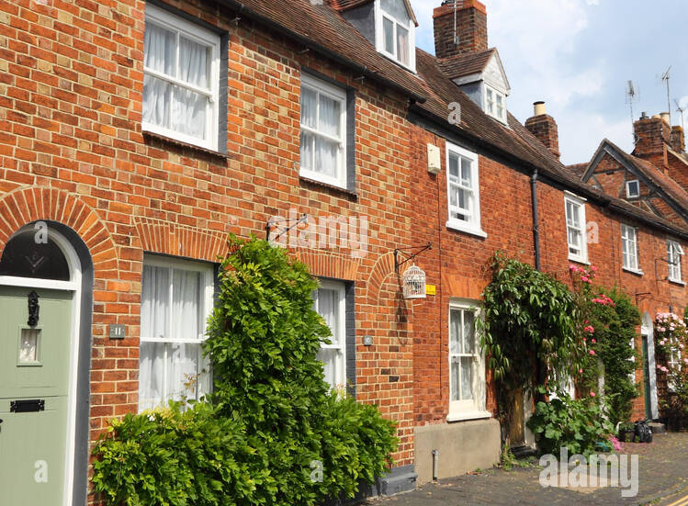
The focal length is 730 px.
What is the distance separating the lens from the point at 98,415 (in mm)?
6598

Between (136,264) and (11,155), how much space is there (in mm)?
1559

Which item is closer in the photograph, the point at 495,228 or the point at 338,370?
the point at 338,370

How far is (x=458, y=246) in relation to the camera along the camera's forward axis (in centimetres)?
1308

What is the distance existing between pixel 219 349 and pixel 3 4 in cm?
391

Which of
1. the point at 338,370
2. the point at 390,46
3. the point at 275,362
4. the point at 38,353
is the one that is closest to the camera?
the point at 38,353

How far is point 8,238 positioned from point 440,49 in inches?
587

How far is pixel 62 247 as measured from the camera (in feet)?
22.0

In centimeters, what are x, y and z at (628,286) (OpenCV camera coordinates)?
(786, 93, 2033)

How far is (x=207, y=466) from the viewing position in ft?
23.1

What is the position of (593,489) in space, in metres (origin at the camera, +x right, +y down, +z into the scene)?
(3.84, 3.64, 11.19)

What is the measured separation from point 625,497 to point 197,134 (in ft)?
26.0

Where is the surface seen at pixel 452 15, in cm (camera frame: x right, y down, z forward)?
(277, -610, 1896)

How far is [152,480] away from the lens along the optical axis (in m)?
6.45

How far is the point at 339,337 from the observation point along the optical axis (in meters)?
10.1

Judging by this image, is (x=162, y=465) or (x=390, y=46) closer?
(x=162, y=465)

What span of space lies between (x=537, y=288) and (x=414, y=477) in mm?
4777

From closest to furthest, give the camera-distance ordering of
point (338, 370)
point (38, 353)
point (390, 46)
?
point (38, 353) < point (338, 370) < point (390, 46)

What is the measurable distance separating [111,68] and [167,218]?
1.58m

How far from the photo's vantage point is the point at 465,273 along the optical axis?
43.1 feet

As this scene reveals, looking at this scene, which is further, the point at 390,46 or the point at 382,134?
the point at 390,46

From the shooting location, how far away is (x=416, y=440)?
1122cm

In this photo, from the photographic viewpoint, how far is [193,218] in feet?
25.7
